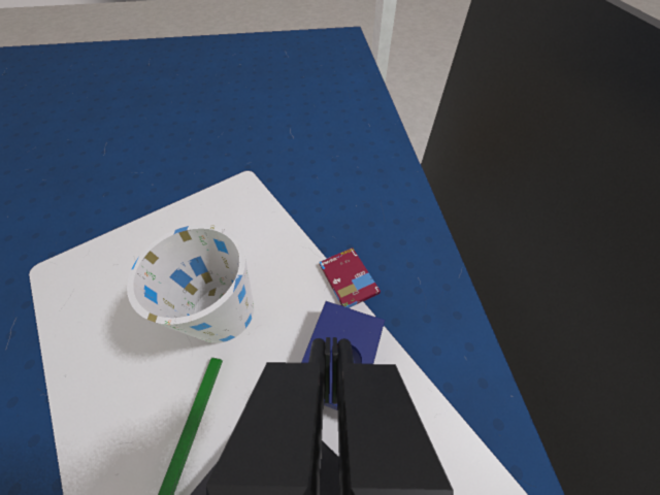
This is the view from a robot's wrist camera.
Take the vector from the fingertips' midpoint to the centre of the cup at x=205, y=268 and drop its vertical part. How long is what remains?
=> ~5.7 inches
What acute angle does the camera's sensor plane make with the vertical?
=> ~56 degrees
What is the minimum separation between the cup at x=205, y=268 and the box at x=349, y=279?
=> ~3.2 inches
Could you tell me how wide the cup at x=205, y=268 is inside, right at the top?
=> ~3.3 inches
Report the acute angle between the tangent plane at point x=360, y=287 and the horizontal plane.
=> ~0 degrees
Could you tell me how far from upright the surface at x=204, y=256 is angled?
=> ~8 degrees
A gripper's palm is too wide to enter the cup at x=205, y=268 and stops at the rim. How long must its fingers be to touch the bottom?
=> ~3.4 inches
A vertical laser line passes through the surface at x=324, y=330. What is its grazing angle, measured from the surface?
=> ~90 degrees
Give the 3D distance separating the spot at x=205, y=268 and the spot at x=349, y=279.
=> ~5.9 inches
